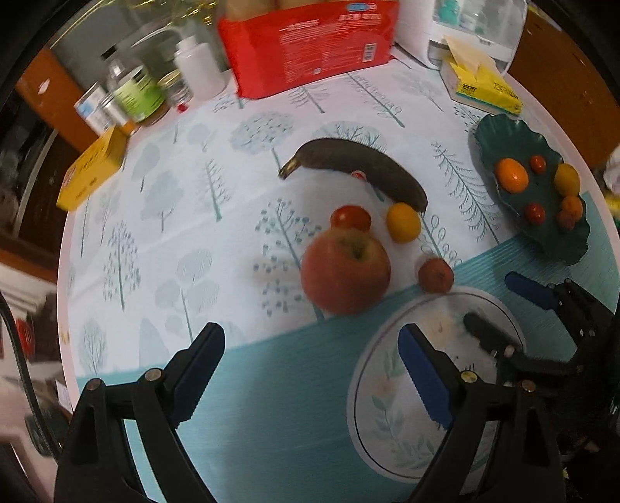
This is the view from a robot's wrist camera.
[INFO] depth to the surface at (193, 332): 20.7 cm.
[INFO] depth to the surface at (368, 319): 19.5 cm.
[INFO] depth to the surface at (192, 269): 22.6 cm.
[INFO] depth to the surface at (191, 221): 24.2 cm.
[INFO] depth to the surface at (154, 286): 22.6 cm.
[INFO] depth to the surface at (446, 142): 23.9 cm.
